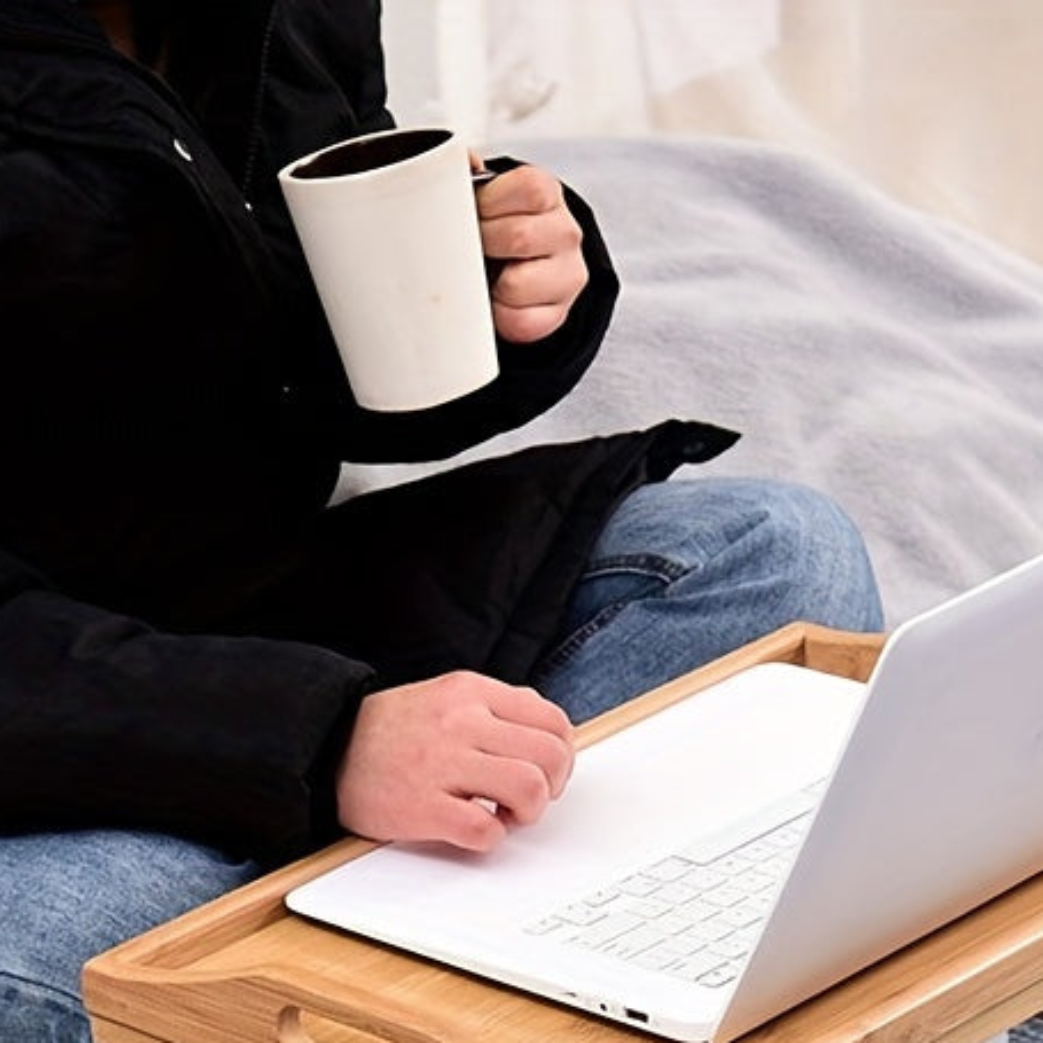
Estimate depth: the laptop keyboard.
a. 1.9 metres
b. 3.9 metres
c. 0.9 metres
a
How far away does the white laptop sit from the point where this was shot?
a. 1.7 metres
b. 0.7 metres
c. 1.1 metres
a
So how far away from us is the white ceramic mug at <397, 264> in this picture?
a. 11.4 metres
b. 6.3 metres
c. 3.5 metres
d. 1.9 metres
d
